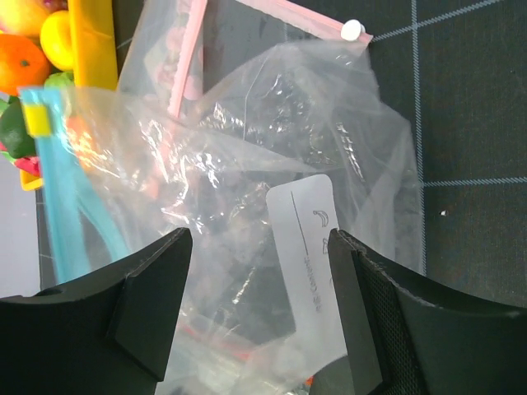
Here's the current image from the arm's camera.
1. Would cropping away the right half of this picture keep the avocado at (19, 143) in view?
yes
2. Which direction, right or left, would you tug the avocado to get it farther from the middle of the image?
left
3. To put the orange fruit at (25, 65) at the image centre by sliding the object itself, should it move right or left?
right
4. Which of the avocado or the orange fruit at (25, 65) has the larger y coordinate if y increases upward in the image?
the orange fruit
